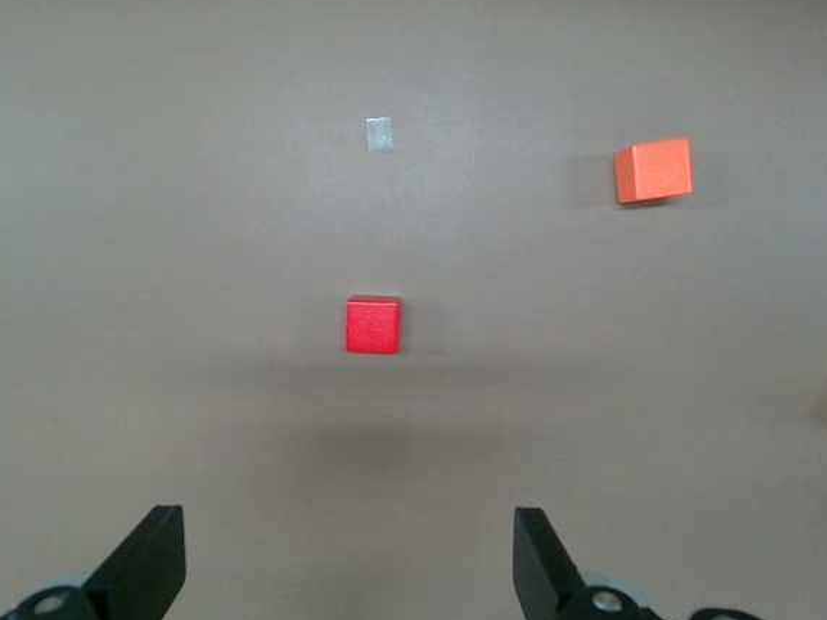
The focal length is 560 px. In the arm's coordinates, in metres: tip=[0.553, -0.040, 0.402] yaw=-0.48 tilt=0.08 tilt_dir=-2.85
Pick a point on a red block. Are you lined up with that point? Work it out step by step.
Red block: at (373, 317)
Spot straight below the gripper: (397, 320)
Error right in the picture ≈ -0.022 m
Error up in the picture ≈ 0.003 m
Picture right, in the arm's axes = (cos(yaw), sin(yaw)) = (cos(-0.48), sin(-0.48)) = (0.887, -0.462)
Picture up, in the arm's axes = (-sin(yaw), cos(yaw)) = (0.462, 0.887)
Move = error right * picture right + error up * picture up = -0.022 * (0.887, -0.462) + 0.003 * (0.462, 0.887) = (-0.018, 0.013) m
Target = tip + move = (0.553, -0.040) + (-0.018, 0.013) = (0.535, -0.027) m
Distance to move = sqrt((-0.018)^2 + 0.013^2) = 0.022 m
Lined up (within 0.02 m)? 0.022 >= 0.02, so no
